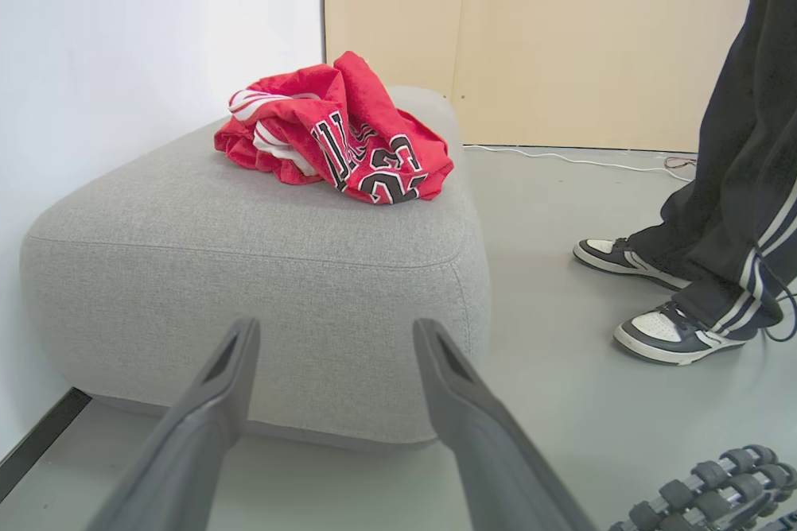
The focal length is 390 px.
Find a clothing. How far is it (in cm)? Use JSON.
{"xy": [345, 135], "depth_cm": 38.3}
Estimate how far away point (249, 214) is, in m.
0.389
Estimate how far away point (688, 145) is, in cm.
161.5
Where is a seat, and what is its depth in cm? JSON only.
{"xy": [250, 263], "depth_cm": 36.4}
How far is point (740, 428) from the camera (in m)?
0.553
